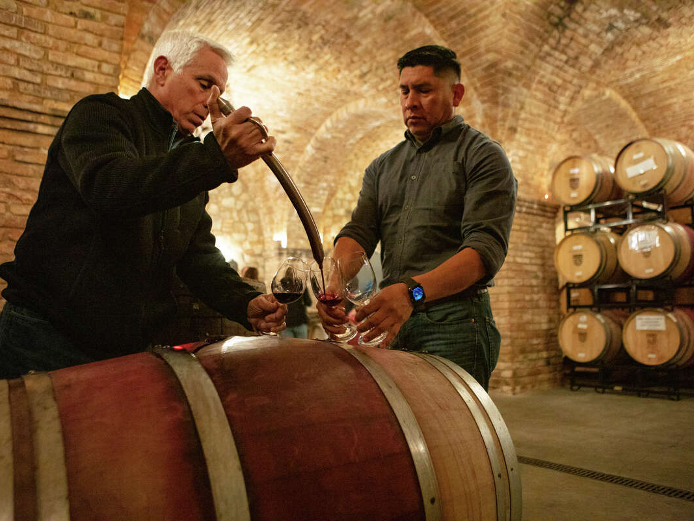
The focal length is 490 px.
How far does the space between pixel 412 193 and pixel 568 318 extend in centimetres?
580

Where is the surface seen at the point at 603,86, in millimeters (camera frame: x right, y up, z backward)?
(4363, 2955, -8318)

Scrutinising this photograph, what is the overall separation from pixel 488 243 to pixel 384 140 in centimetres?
980

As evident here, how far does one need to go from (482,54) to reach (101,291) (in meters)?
6.24

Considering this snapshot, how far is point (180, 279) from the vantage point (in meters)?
2.07

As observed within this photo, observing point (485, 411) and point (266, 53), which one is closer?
point (485, 411)

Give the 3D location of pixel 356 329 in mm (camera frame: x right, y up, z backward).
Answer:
(27, -209, -1471)

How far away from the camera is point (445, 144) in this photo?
1.90 meters

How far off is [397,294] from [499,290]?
571cm

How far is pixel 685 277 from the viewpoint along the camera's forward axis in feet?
21.3

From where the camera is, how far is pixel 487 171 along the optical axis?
1.69 meters

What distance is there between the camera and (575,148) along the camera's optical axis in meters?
11.2

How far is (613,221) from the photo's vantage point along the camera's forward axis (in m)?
7.43

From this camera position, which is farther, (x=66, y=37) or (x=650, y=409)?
(x=650, y=409)

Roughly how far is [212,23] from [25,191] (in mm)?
4167

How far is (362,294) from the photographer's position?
1.56 m

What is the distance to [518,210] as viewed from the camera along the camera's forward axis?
22.6 feet

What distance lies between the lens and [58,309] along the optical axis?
52.9 inches

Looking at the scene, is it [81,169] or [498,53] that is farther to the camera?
[498,53]

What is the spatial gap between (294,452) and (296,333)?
529cm

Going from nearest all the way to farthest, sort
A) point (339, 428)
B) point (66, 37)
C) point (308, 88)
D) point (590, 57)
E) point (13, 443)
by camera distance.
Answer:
point (13, 443)
point (339, 428)
point (66, 37)
point (590, 57)
point (308, 88)

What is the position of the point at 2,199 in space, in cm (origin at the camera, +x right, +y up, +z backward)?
(-242, 43, -342)

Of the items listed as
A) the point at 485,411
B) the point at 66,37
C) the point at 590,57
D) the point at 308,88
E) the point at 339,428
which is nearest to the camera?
the point at 339,428
